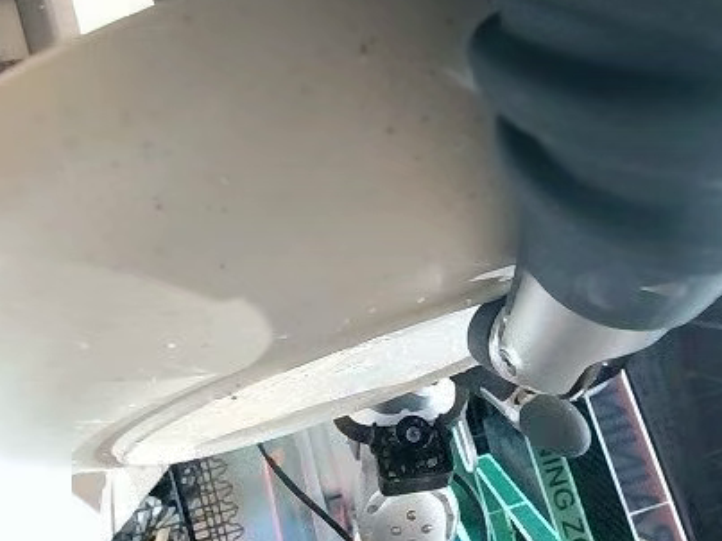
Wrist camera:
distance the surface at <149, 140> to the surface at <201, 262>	20 millimetres.
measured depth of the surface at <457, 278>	95 millimetres.
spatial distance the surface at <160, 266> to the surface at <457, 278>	48 millimetres.
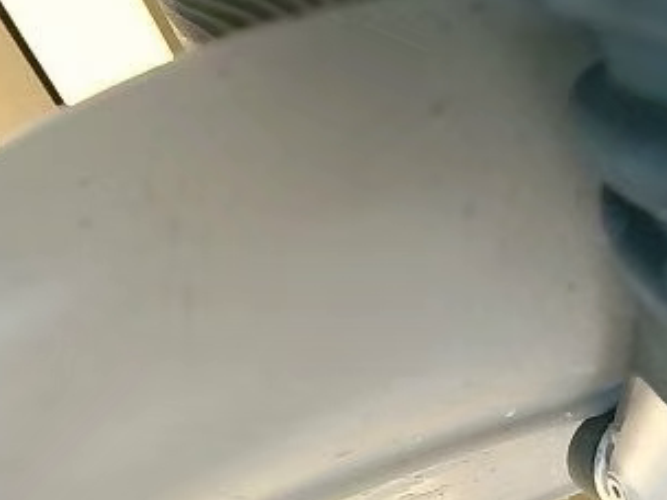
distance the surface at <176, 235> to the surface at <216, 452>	34 millimetres.
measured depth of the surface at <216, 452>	107 millimetres.
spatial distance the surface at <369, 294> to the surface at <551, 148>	30 millimetres.
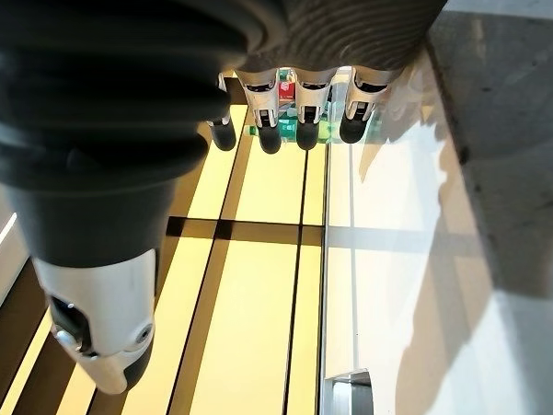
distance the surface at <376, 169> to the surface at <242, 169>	757 millimetres.
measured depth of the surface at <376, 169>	146 millimetres.
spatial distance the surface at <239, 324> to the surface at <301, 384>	191 millimetres.
